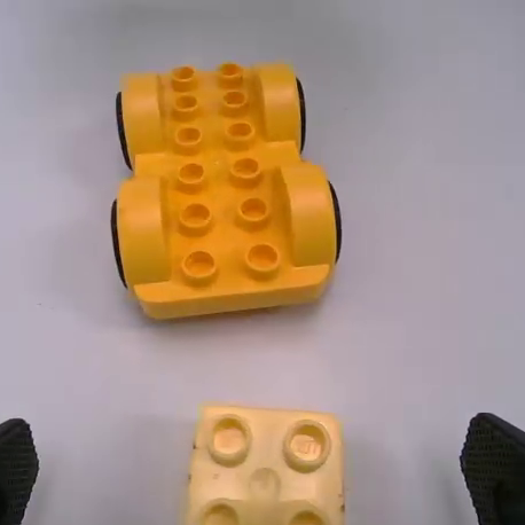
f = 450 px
Prompt: how far left or right do the fingers have to go to be in line with the block @ (265, 487)
Use centimeters.
Response: The TCP must translate sideways to align with the block @ (265, 487), by 0.3 cm to the right.

